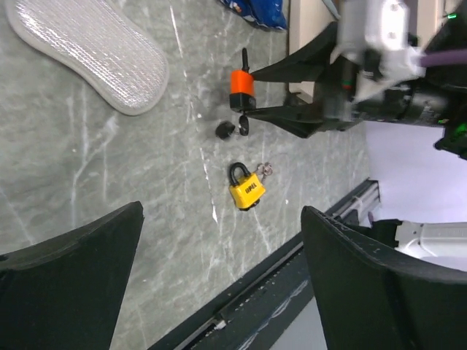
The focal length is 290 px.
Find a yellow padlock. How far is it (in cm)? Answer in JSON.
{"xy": [246, 189], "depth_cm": 41.8}
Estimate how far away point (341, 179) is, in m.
0.697
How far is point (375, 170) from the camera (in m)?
0.872
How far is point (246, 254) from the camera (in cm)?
45.8
